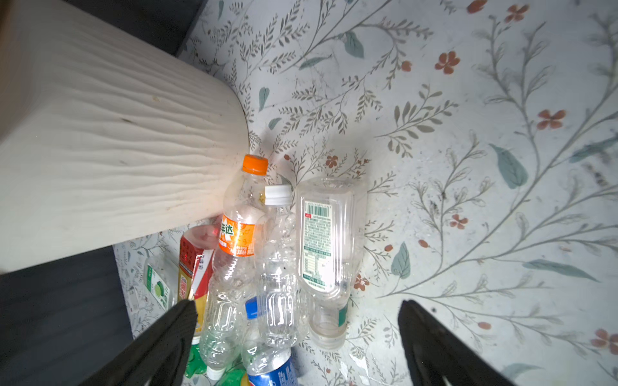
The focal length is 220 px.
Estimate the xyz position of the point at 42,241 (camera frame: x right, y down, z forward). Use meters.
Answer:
(-0.203, 0.039, 0.172)

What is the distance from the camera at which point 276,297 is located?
228 millimetres

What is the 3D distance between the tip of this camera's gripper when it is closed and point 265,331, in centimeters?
17.1

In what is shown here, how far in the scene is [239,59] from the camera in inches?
12.59

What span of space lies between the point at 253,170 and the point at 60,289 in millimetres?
766

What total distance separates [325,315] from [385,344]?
0.070 meters

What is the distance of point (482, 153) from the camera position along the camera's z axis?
0.558ft

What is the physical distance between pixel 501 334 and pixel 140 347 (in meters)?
0.240

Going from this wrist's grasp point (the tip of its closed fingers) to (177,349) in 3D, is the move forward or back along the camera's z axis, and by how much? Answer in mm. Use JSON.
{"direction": "back", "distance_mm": 17}

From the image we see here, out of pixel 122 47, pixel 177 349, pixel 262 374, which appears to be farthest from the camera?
pixel 262 374

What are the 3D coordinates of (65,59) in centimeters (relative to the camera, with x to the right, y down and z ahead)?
(-16.8, -8.8, 15.6)

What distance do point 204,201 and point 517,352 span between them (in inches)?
12.99

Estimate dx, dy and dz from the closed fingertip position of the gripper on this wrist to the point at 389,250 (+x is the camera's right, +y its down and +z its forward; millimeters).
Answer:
(91, 7, 120)

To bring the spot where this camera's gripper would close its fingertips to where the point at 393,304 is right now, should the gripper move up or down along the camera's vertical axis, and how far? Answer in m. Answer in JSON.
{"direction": "down", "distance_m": 0.057}

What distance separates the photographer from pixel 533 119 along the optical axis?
0.153m

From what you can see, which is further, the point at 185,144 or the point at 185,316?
the point at 185,144

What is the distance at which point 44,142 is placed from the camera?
0.146m

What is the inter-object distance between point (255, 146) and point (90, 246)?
0.677 feet

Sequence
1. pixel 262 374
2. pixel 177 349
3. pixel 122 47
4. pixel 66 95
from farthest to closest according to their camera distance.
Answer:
pixel 262 374 → pixel 122 47 → pixel 66 95 → pixel 177 349

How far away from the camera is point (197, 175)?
256mm

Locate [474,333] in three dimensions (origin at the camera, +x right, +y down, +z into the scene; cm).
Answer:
(14.6, 11.2, 17.9)

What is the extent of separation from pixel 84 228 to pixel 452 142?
0.325 m

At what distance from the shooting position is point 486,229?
0.171 metres

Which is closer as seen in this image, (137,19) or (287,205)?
(287,205)

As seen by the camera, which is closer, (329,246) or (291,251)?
(329,246)

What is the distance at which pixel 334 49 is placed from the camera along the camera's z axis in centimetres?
23.6

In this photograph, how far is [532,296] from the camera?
0.520ft
